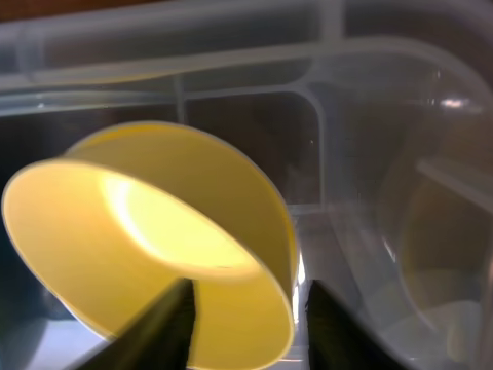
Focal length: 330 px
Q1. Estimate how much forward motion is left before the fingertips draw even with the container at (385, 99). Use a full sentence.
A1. The fingertips would draw level with the container at (385, 99) after a forward move of 4.0 in.

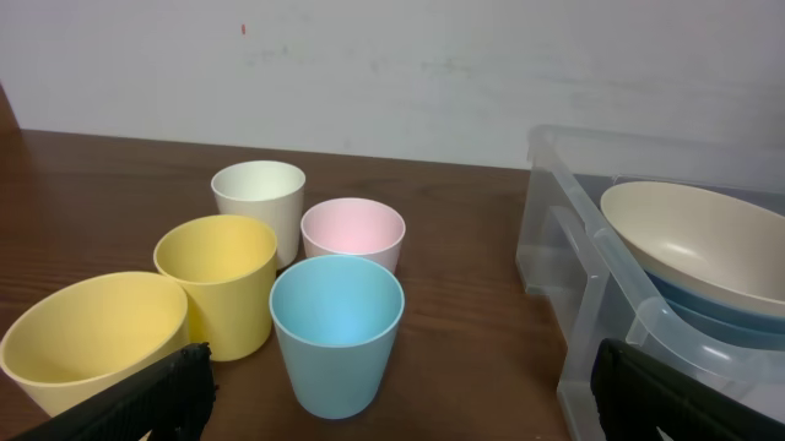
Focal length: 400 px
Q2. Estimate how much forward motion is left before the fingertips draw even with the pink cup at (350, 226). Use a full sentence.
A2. The fingertips would draw level with the pink cup at (350, 226) after a forward move of 9.0 in.

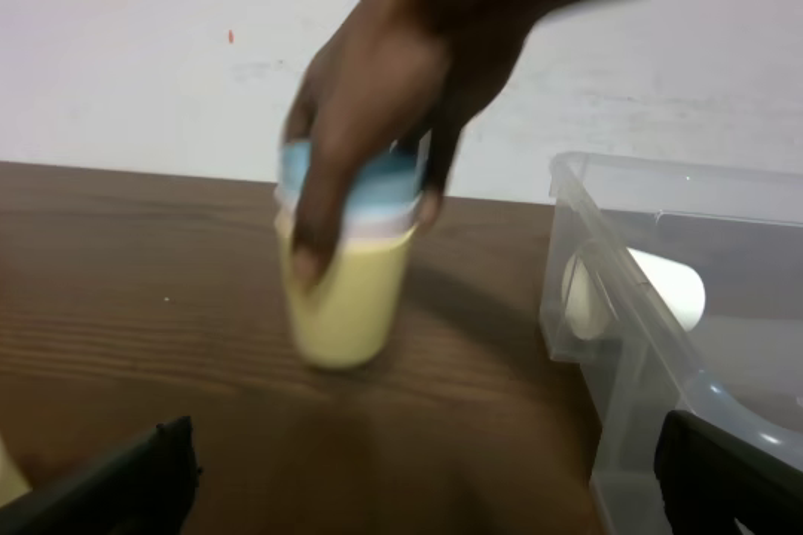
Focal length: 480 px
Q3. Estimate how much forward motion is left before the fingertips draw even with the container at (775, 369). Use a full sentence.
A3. The fingertips would draw level with the container at (775, 369) after a forward move of 9.0 in.

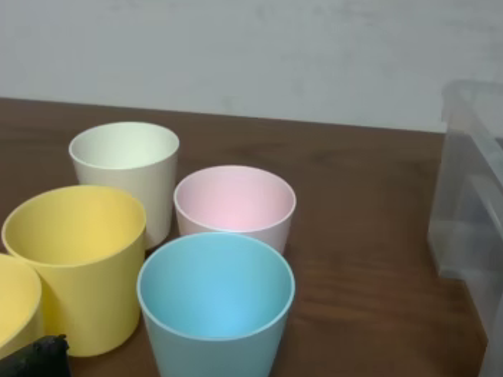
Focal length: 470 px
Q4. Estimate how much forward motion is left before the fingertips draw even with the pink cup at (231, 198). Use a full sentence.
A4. The fingertips would draw level with the pink cup at (231, 198) after a forward move of 9.0 in.

